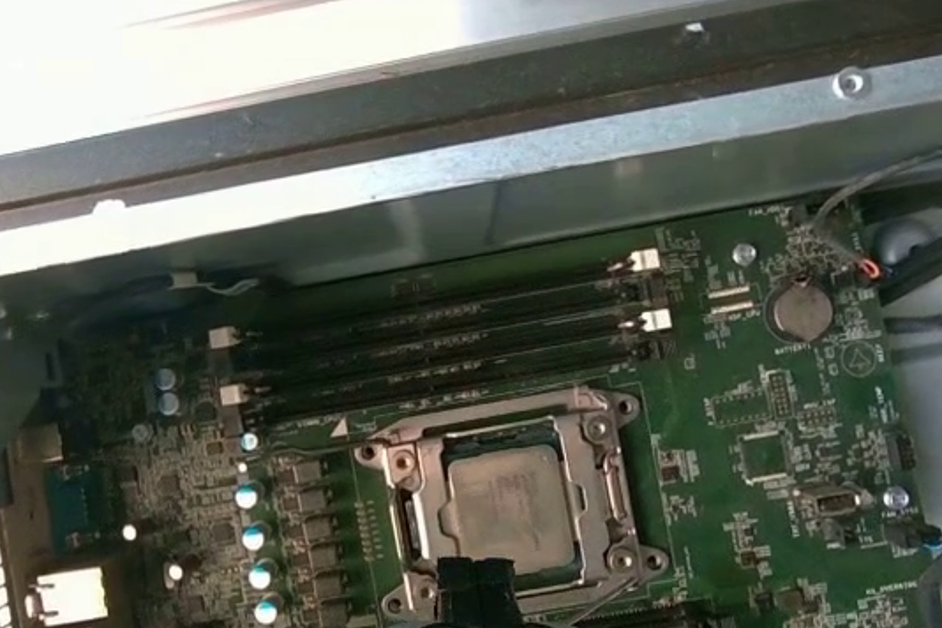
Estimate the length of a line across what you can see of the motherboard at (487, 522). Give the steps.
Actual span ≈ 27.9 cm
Opposite edges: (128, 576), (912, 460)
Span in pixels = √((912 − 128)² + (576 − 460)²) = 793 px
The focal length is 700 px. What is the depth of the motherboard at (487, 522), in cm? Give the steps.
Distance = focal length × actual span / span in pixels = 700 × 27.9 / 793 = 24.6 cm
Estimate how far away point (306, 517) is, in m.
0.251
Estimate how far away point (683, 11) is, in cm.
27.7
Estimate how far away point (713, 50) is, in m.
0.105
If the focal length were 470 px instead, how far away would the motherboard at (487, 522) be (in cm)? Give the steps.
Distance = focal length × actual span / span in pixels = 470 × 27.9 / 793 = 16.5 cm
